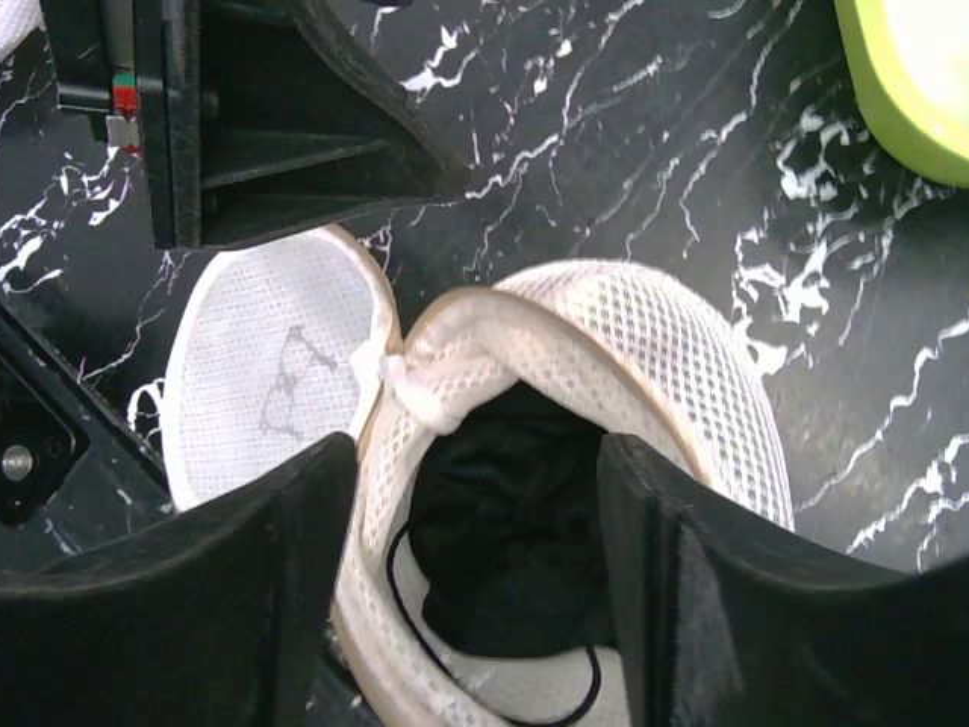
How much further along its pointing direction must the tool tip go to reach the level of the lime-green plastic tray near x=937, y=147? 4.5 in
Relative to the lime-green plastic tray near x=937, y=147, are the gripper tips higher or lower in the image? Lower
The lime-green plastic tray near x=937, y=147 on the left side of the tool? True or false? False
